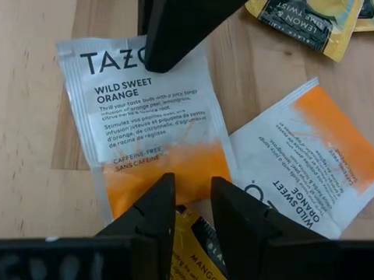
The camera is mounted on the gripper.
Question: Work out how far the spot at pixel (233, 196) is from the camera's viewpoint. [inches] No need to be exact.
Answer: 3

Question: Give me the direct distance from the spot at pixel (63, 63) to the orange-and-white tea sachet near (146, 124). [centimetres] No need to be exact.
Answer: 5

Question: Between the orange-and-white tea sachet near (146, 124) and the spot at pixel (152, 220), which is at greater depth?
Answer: orange-and-white tea sachet near (146, 124)

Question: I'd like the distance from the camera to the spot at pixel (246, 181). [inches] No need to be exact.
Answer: 4

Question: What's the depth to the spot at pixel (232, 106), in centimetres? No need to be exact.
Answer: 12

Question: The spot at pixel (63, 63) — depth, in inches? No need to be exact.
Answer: 4

